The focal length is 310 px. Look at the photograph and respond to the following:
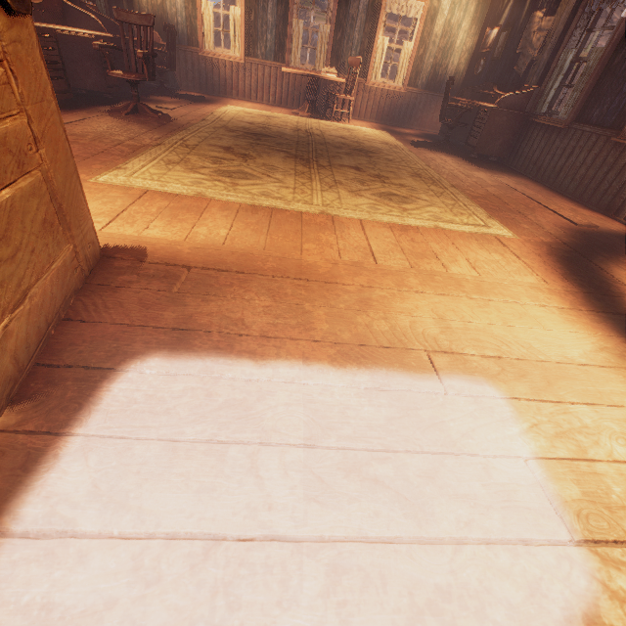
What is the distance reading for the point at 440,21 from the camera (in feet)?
23.5

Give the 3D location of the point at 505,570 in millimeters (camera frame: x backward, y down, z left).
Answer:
(-807, 664, -495)

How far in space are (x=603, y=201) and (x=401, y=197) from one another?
2.97m

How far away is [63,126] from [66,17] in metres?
5.83

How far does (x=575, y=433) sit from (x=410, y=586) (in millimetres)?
898

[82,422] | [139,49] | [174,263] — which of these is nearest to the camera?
[82,422]

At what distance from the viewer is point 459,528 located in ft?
2.85

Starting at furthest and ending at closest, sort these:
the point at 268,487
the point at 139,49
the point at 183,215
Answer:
the point at 139,49 → the point at 183,215 → the point at 268,487

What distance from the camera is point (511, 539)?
87 centimetres

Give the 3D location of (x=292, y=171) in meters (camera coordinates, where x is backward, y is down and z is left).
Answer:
(-3.29, -1.49, 0.21)

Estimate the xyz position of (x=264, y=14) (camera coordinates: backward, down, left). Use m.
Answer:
(-7.02, -6.70, 1.09)

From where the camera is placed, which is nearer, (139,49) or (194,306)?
(194,306)

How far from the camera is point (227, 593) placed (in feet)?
2.28

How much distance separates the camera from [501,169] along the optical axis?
216 inches

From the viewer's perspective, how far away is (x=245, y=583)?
713 millimetres

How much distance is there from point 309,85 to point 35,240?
25.1 feet

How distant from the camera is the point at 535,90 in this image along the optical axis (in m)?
5.23

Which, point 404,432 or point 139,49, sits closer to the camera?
point 404,432

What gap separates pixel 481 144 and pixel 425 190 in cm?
334

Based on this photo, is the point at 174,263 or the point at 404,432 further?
the point at 174,263

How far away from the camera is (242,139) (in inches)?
162

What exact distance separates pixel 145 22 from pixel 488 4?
7404 mm

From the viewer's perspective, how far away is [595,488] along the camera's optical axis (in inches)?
40.2
